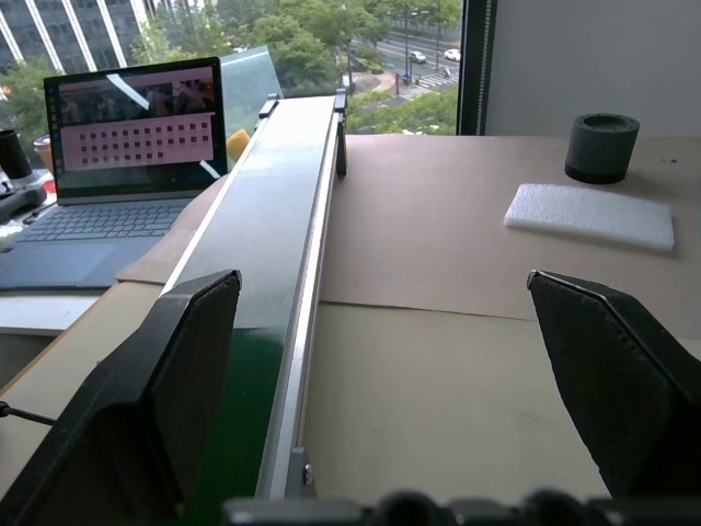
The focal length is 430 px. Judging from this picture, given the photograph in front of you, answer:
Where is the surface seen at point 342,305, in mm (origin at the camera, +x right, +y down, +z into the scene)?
(-6, 30, 334)

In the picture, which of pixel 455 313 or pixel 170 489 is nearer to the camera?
pixel 170 489

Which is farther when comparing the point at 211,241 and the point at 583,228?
the point at 583,228

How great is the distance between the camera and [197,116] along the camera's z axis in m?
0.66

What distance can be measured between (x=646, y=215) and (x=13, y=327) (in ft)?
2.08

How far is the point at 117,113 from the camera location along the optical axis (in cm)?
68.2

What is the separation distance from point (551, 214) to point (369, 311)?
0.20 m

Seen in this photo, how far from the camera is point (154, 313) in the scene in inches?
2.94

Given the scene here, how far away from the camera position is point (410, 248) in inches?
15.42

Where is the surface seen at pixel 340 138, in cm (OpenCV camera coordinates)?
(-1.1, -14.5, 48.9)

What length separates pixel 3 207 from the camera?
2.279ft

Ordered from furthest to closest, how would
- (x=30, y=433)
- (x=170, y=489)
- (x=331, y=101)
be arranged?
(x=331, y=101) > (x=30, y=433) > (x=170, y=489)

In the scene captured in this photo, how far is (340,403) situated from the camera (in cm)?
25.8

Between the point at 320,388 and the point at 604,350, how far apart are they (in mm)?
211

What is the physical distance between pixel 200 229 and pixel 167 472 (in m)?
0.28

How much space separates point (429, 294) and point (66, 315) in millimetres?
381

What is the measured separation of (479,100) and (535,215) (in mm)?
560

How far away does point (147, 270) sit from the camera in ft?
1.24

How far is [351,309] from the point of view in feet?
1.08

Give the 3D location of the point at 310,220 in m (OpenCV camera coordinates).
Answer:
(-0.028, -0.032, 0.309)

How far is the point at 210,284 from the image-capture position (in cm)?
8.9

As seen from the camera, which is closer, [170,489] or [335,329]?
[170,489]

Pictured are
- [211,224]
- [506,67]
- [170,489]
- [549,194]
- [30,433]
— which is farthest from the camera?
[506,67]
